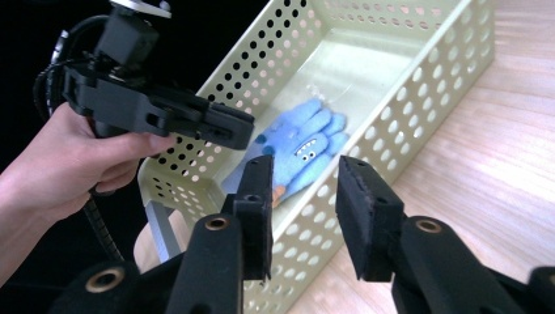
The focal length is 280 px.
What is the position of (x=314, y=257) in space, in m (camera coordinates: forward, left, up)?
(0.202, -0.027, -0.071)

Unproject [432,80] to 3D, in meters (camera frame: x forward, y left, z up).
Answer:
(0.179, -0.099, 0.049)

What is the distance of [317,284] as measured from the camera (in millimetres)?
221

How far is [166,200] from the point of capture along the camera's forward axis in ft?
0.938

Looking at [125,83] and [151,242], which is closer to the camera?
[125,83]

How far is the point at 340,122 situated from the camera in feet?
0.881

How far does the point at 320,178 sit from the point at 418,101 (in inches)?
3.31

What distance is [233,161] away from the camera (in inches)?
13.87

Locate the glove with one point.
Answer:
(304,182)

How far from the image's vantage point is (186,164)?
0.337 m

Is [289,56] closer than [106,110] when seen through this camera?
No

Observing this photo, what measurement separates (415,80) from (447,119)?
7.0 cm

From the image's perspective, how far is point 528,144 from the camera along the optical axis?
17.7cm

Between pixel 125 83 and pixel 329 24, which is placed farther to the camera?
pixel 329 24

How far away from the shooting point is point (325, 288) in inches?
8.51

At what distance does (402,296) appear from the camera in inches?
2.59

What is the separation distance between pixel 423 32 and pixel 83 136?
0.292 meters

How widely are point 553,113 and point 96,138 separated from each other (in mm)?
316
